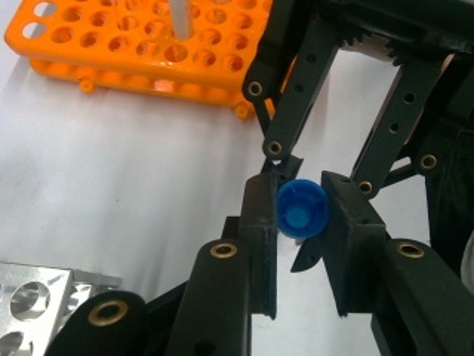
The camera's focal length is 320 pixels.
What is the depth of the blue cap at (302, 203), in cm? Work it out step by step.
True size: about 1.8 cm
Edge pixels: (302, 180), (302, 239)
Size in the image = 239 - 180 = 59 px
Depth = focal length * true size / size in the image = 320 * 1.8 / 59 = 9.8 cm
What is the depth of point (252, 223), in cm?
7.8
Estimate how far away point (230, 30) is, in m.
0.264
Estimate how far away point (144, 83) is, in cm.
27.1
